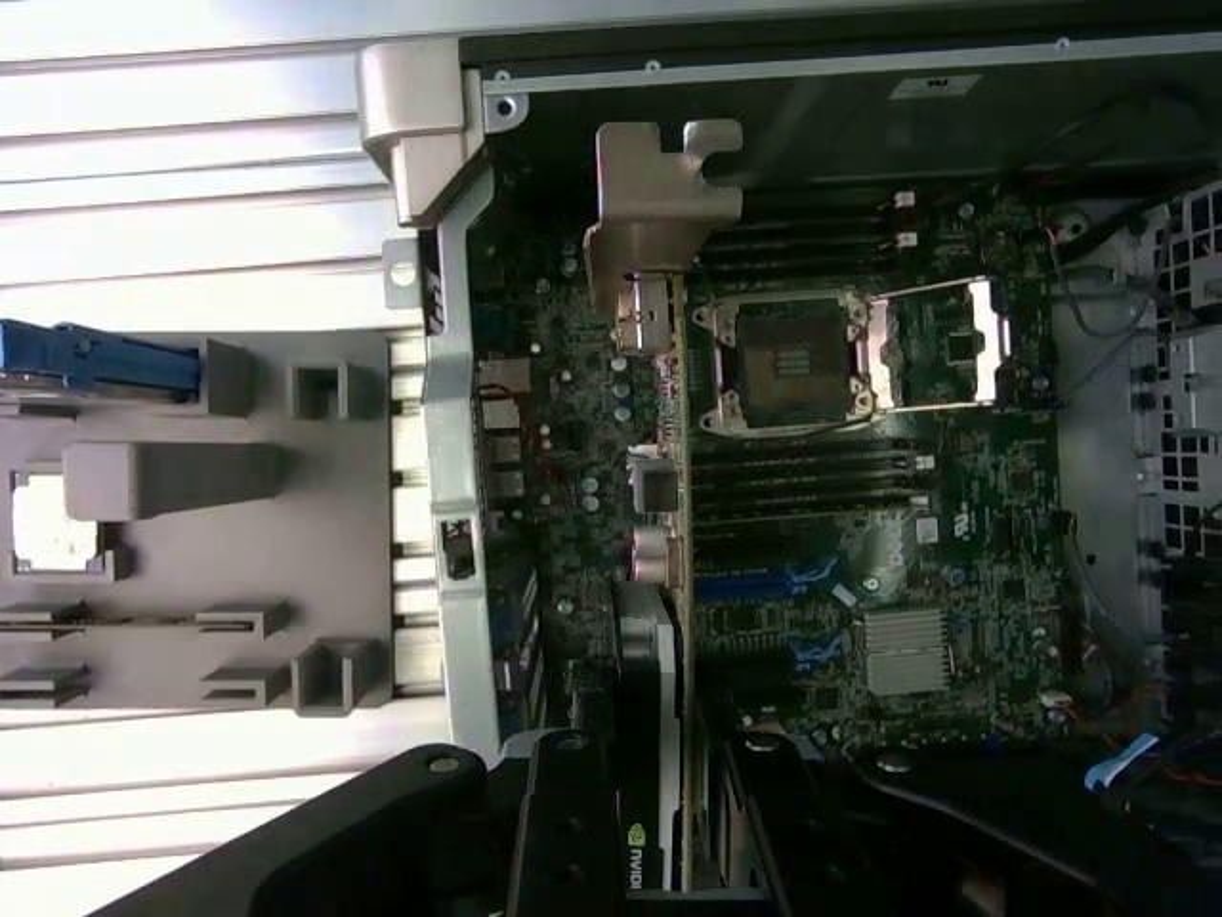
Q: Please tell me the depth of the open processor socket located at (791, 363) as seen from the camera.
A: Its depth is about 39.6 centimetres.
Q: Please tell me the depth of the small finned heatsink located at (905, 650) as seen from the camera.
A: Its depth is about 40.1 centimetres.
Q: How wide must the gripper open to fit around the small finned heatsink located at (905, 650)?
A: I'd put it at 4.2 centimetres.
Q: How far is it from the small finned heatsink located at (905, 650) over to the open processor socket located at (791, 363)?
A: Somewhere around 16.5 centimetres.
